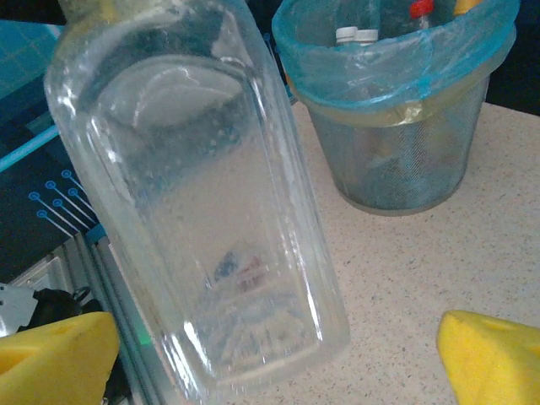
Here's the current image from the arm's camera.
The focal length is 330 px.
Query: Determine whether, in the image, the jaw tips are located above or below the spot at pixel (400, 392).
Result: Above.
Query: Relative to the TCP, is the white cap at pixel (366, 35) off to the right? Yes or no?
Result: Yes.
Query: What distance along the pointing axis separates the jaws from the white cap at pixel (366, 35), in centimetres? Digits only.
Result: 40.6
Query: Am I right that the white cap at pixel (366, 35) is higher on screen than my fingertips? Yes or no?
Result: Yes.
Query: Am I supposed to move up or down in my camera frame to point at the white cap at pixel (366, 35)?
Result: up
